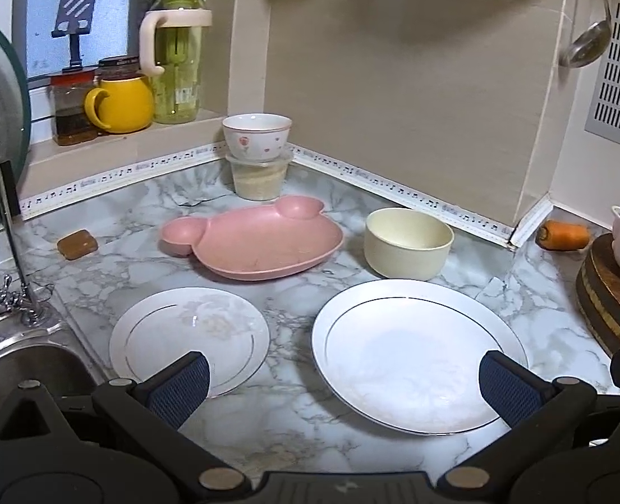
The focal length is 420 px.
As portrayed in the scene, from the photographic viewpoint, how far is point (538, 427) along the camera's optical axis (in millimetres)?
70

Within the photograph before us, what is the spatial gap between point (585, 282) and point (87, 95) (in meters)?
0.737

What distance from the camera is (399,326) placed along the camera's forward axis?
1.382 feet

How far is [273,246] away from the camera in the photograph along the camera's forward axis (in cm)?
56.0

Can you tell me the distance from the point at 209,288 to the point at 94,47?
45.0cm

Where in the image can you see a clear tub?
(260, 178)

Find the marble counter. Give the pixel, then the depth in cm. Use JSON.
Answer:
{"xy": [294, 420], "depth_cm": 33.1}

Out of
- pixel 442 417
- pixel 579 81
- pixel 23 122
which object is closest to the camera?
pixel 442 417

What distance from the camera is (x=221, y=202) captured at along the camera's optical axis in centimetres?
67.4

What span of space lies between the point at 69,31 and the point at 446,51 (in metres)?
0.522

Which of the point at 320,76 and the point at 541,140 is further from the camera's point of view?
the point at 320,76

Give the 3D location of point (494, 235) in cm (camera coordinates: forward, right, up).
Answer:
(52.1, 24.2, 2.2)

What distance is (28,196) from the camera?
0.485m

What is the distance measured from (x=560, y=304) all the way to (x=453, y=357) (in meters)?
0.218

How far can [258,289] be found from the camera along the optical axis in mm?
483

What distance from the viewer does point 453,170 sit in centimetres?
53.9

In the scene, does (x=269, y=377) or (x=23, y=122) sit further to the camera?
(x=23, y=122)

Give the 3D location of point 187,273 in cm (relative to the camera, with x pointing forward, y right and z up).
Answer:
(50.1, -14.9, -2.5)

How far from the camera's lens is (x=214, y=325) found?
419mm
